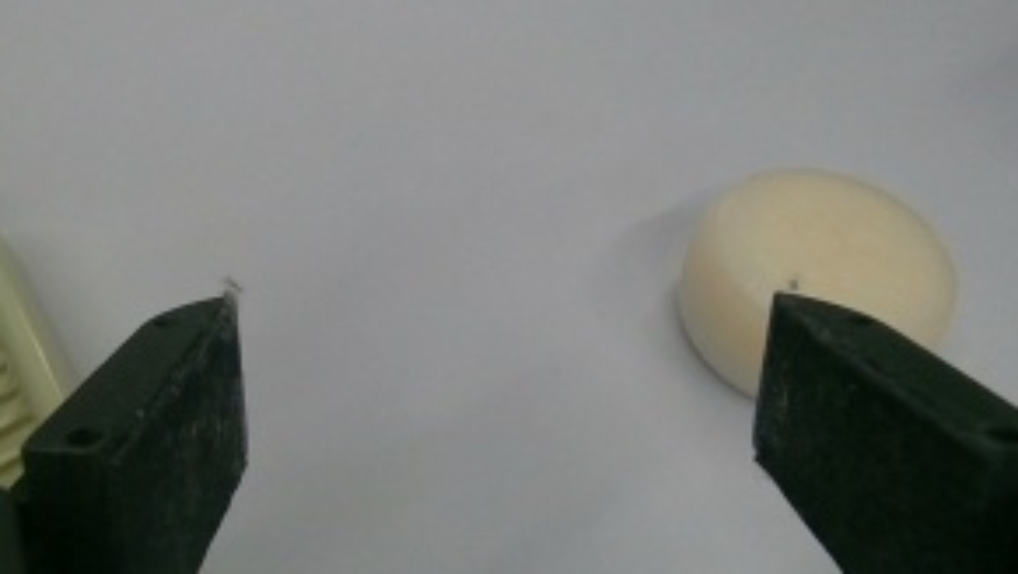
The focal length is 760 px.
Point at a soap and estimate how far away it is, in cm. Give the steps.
Position in the image: (806, 232)
Edges: (677, 303), (934, 238)
Span in the image = √((934 - 677)² + (303 - 238)²) = 265 px
Physical span ≈ 6.8 cm
Distance from the camera = focal length × physical span / span in the image = 760 × 6.8 / 265 = 19.5 cm
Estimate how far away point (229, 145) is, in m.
0.268
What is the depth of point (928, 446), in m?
0.071
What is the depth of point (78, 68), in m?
0.296
